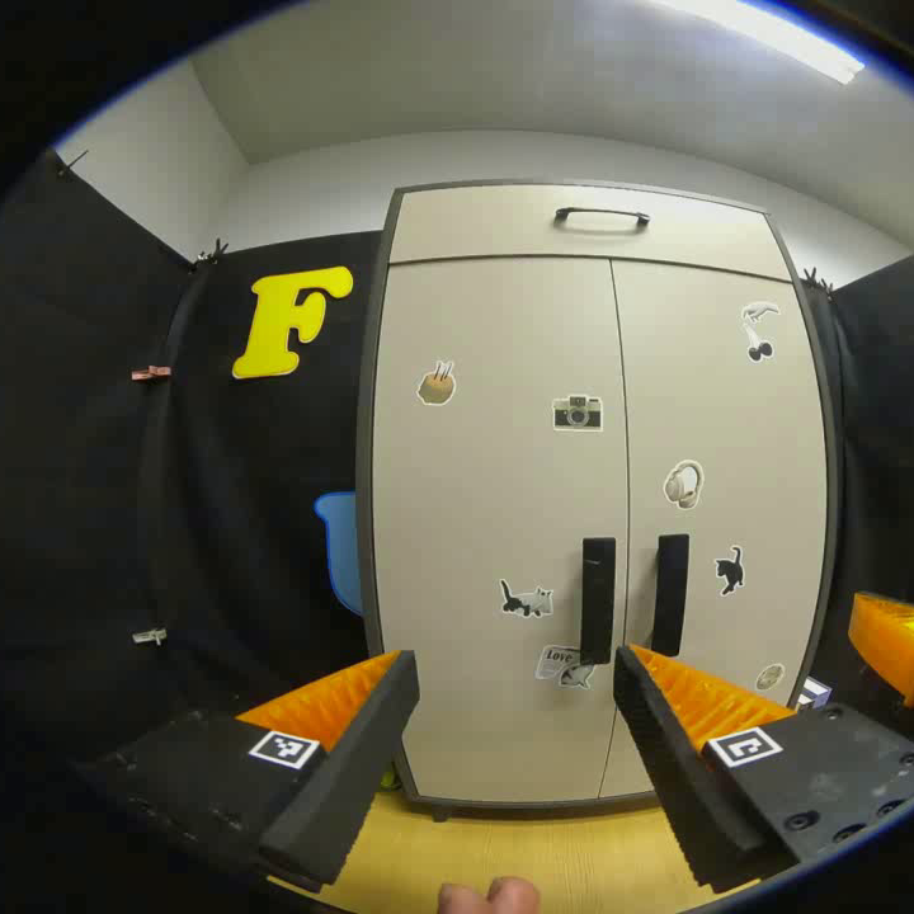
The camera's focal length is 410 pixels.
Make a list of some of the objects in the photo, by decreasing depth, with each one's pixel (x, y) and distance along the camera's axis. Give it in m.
yellow letter F: [267, 353]; 0.772 m
blue plastic object: [338, 512]; 0.762 m
black curtain: [250, 465]; 0.754 m
beige cabinet: [592, 418]; 0.390 m

